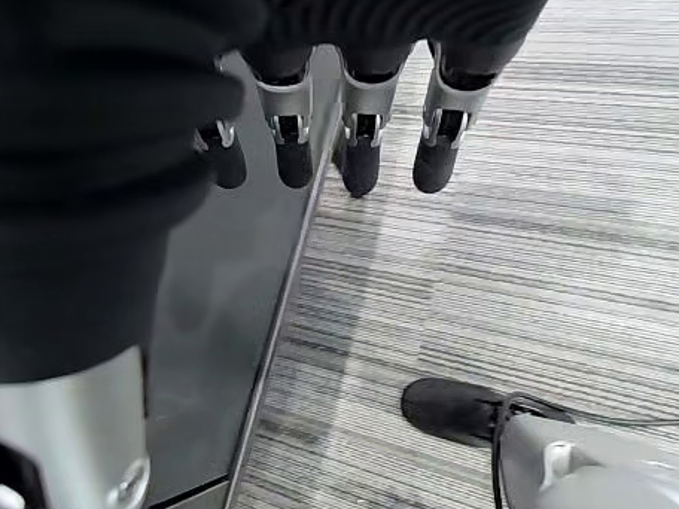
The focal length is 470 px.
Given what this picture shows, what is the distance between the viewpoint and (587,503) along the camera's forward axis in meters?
0.229

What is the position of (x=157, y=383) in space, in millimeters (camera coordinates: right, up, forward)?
(-98, -69, 246)

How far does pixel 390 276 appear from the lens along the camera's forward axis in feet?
2.039

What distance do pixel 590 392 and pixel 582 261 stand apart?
0.151m

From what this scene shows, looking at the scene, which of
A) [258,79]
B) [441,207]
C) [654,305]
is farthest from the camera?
[441,207]

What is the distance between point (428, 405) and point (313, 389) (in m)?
0.149

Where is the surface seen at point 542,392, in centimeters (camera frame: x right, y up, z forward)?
(23.1, -15.8, 53.9)

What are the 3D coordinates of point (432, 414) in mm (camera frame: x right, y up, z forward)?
(107, -186, 542)

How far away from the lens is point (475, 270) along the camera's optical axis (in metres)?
0.597

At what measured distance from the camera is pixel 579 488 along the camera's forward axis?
0.247 metres

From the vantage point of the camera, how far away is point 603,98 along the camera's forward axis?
2.036 ft

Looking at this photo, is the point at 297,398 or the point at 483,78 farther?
the point at 297,398

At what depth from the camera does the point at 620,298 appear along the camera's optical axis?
1.802 feet

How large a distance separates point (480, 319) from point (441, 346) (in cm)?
5.7

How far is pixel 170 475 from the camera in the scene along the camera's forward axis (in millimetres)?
272

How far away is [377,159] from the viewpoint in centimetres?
17.8

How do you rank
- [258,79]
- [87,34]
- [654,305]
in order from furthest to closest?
1. [654,305]
2. [258,79]
3. [87,34]

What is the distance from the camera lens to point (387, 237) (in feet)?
2.095

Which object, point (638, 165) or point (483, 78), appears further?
point (638, 165)

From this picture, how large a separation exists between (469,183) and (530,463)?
1.270ft

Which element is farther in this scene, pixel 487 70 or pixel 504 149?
pixel 504 149

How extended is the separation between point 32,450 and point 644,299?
613mm

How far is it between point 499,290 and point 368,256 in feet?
0.560
